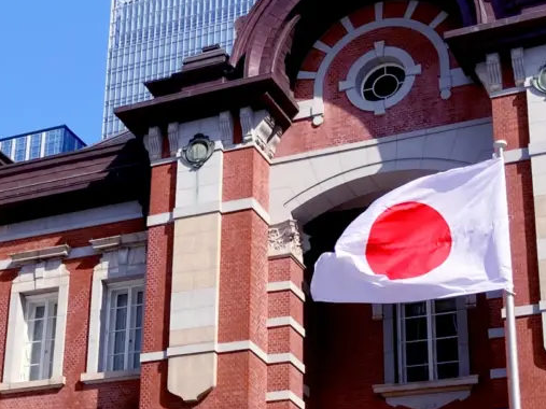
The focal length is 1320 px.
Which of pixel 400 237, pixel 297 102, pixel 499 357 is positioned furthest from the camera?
pixel 297 102

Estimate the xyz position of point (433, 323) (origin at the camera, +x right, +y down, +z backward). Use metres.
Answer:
(2.51, 1.88, -21.11)

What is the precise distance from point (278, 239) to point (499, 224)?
7.02 metres

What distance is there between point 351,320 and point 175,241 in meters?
3.14

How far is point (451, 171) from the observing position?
50.8 ft

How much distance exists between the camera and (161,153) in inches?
883

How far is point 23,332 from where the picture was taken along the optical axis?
23.6m

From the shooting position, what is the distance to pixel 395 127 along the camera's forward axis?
21663 millimetres

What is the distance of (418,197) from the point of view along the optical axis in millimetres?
15488

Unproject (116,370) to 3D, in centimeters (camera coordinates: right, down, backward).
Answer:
(-265, 283, -2232)

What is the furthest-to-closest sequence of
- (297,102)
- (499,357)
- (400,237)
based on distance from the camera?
(297,102) > (499,357) > (400,237)

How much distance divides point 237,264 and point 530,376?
5.06 m

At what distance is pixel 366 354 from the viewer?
21282 millimetres

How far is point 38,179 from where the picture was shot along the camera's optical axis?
24483 mm

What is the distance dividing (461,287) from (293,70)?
29.4 feet

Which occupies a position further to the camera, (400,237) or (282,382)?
(282,382)

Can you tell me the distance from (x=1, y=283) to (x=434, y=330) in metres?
8.14

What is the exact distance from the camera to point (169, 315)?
20935 mm

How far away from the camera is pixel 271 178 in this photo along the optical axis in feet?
72.9

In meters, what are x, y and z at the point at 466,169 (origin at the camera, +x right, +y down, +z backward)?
(2.21, -0.39, -15.53)

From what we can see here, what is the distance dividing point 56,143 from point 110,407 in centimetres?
5645

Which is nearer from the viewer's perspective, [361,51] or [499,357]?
[499,357]
